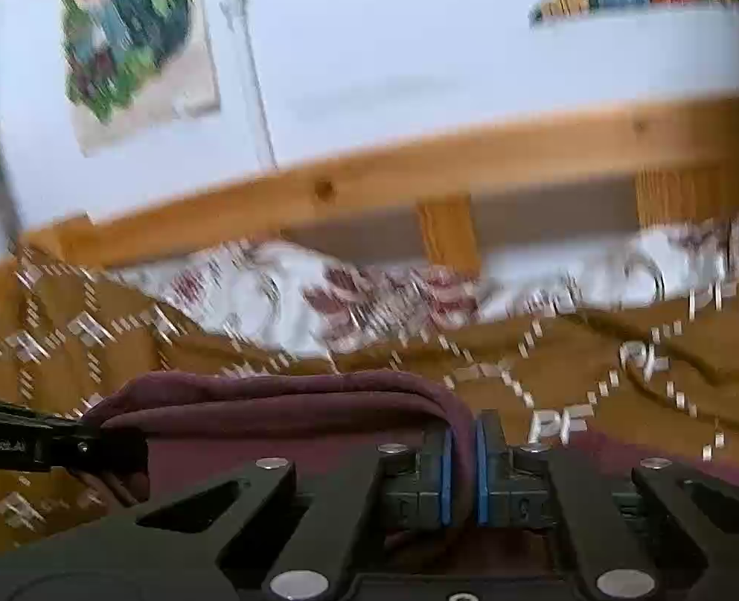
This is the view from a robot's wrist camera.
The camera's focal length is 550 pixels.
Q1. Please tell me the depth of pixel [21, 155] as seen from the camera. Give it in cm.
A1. 75.0

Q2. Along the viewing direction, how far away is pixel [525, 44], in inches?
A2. 18.2

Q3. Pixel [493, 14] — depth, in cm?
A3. 46.4

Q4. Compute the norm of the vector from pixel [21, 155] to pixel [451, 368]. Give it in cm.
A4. 78.5

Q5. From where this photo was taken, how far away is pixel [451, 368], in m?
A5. 0.353

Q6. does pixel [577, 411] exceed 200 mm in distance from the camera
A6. Yes

